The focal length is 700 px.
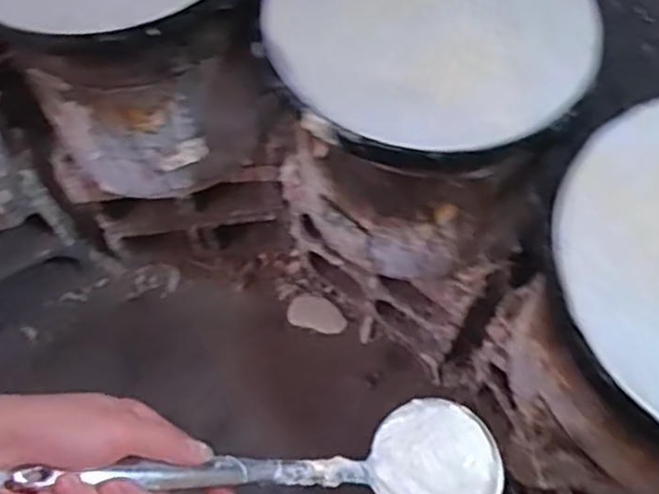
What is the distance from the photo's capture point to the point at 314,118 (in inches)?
29.89

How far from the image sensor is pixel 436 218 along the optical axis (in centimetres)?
90.6

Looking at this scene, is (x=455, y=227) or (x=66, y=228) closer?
(x=455, y=227)

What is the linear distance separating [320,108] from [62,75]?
0.358 metres

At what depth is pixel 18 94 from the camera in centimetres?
159.5

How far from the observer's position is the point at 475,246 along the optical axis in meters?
1.039

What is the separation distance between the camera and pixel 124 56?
2.796 feet

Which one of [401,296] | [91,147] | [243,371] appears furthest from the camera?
[243,371]

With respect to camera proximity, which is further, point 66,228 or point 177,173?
point 66,228

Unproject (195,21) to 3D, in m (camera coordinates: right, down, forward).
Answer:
(-0.166, -0.279, 0.841)

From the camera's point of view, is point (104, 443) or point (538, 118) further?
point (538, 118)

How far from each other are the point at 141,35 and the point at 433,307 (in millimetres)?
796

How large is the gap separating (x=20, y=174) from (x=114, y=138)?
41.5cm

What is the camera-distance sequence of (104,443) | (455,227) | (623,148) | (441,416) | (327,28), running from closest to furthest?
1. (104,443)
2. (441,416)
3. (623,148)
4. (327,28)
5. (455,227)

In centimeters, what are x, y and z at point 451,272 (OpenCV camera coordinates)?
(19.0, 3.8, 110.2)

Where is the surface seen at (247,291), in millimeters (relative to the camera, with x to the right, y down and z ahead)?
(-195, 102, 1681)

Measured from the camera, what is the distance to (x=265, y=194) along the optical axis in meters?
1.470

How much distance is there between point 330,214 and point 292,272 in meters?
0.714

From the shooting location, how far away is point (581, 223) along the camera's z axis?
2.221ft

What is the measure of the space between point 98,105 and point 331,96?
0.350 m

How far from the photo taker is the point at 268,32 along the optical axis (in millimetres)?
825

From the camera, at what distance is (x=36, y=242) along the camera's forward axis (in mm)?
1489

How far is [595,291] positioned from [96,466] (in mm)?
453
